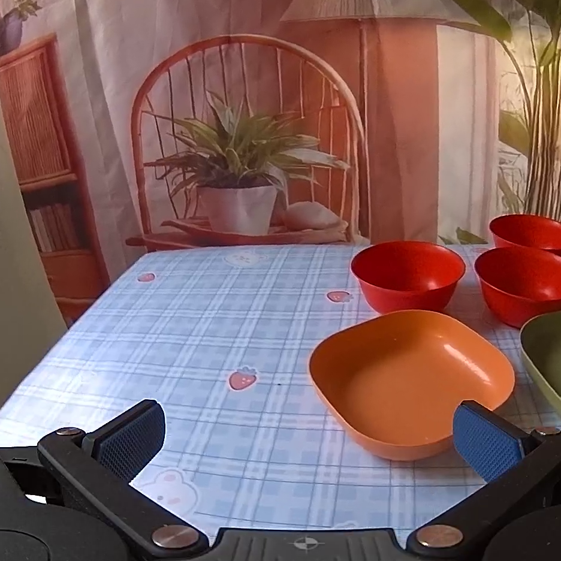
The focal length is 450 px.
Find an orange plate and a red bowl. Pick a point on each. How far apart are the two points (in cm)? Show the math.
Orange plate: pixel (393, 376), depth ≈ 35.6 cm
Red bowl: pixel (400, 276), depth ≈ 47.2 cm
Gap in the image plane ≈ 9.1 cm
Depth gap = 47.2 - 35.6 = 11.6 cm
Straight-line distance = √(gap in the image plane² + depth gap²) = √(9.1² + 11.6²) = 14.7 cm
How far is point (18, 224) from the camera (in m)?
0.894
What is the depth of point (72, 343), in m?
0.453
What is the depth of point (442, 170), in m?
0.630
